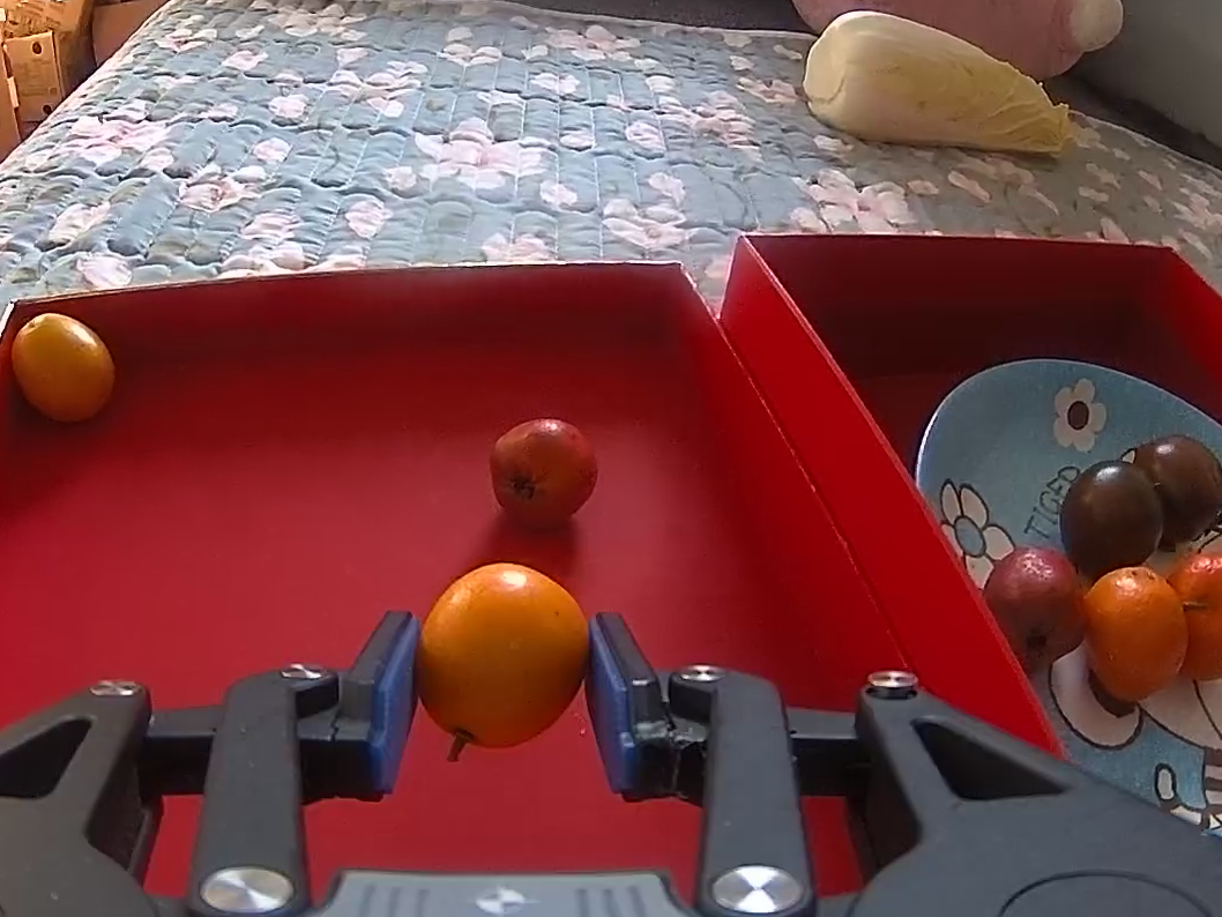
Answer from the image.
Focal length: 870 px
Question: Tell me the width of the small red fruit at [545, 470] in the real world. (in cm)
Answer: Approx. 2.9 cm.

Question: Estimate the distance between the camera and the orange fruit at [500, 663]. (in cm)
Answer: Approx. 13.5 cm.

